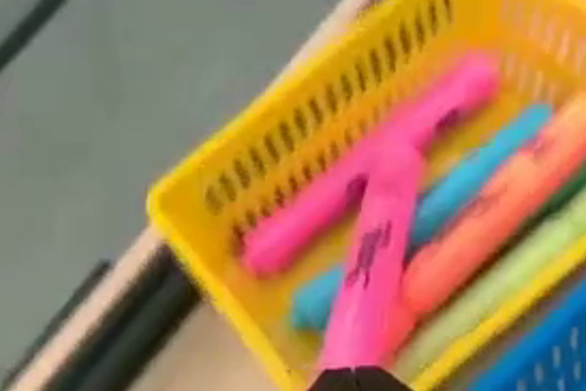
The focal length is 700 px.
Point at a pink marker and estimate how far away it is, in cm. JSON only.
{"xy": [458, 92], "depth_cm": 25.4}
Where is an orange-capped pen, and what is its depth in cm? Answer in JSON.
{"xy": [582, 124], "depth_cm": 22.3}
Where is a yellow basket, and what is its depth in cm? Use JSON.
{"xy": [484, 1], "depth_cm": 24.9}
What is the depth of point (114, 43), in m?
1.579
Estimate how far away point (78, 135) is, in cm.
150.1
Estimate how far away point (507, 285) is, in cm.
21.5
